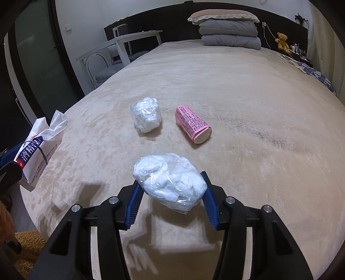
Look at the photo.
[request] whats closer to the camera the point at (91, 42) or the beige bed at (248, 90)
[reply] beige bed at (248, 90)
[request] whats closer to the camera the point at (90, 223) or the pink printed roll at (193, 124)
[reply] point at (90, 223)
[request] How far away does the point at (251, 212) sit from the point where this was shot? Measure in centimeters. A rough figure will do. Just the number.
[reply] 7
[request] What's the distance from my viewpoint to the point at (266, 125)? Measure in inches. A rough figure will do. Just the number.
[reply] 7
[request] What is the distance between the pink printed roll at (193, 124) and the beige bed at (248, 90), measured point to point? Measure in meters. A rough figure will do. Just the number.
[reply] 0.21
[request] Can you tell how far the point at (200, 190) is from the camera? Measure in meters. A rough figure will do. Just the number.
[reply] 0.08
